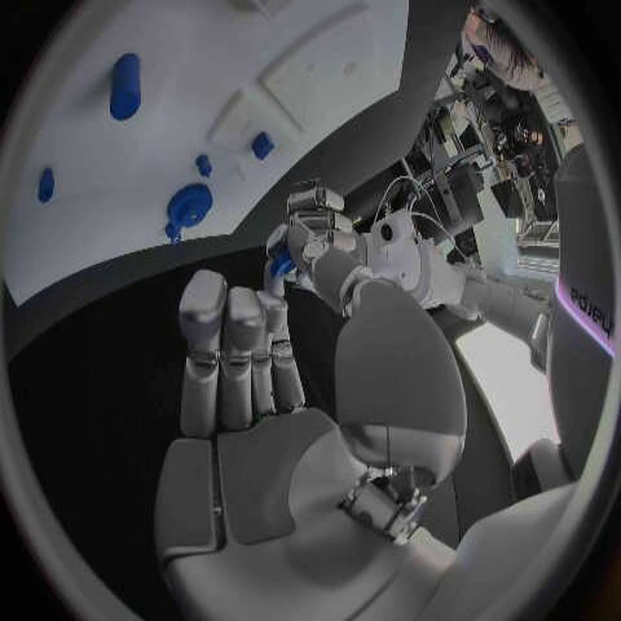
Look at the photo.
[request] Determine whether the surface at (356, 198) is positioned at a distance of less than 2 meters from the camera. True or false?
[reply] true
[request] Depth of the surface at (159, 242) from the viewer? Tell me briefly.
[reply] Maybe 0.198 meters.
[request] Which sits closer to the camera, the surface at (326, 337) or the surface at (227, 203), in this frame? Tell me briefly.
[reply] It's the surface at (227, 203).
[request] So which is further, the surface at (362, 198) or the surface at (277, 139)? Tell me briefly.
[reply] The surface at (362, 198) is deeper.
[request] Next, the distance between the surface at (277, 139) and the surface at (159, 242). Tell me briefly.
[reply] ~0.207 meters
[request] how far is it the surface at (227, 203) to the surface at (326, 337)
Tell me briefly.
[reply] roughly 1.374 meters
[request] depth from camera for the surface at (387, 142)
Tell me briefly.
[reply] Maybe 0.337 meters.
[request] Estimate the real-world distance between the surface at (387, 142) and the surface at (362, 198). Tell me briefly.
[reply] Straight line: 0.992 meters.
